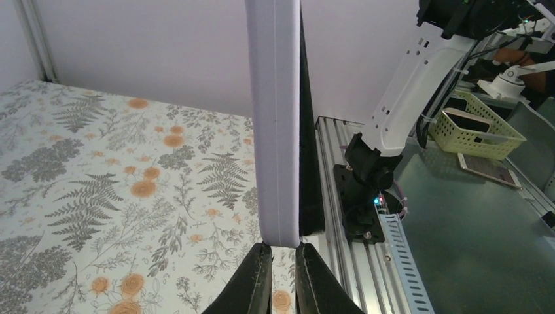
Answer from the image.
In the comparison between pixel column 321, row 55 and pixel column 169, row 191, the closer to the camera is pixel column 169, row 191.
Measured from the camera, pixel column 501, row 142 is 78 centimetres away.
The distance between the lens and pixel column 111, row 151 is 55 centimetres.
distance from pixel column 489, row 222 to pixel column 501, row 142 is roughly 29 centimetres
The distance separating pixel column 169, row 191 and pixel column 321, row 55 is roughly 48 centimetres.
In this photo, of pixel column 80, row 205 and pixel column 489, row 222, the more distant one is pixel column 489, row 222.
